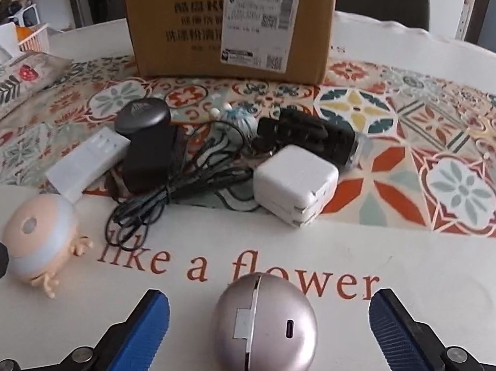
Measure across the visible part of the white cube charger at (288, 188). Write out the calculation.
Actual size ≈ 4.9 cm
Edges: (272, 213), (314, 153)
Apparent size = √((314 - 272)² + (213 - 153)²) = 73 px
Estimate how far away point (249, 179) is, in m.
0.23
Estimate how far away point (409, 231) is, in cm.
19.9
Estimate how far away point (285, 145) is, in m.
0.23
